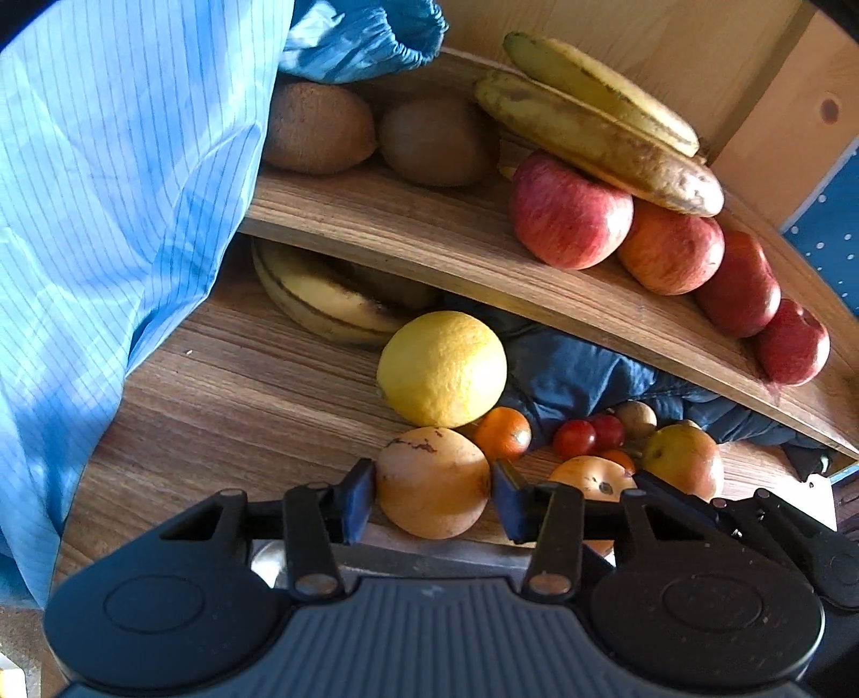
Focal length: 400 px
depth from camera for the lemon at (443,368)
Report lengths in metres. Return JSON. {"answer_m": 0.175}
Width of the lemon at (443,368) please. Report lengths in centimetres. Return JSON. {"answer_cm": 6.1}
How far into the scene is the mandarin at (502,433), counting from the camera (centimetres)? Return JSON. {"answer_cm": 18.9}
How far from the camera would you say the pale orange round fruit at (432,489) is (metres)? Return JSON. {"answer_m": 0.130}
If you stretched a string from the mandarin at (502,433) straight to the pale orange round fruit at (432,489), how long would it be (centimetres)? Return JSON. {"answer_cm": 6.9}
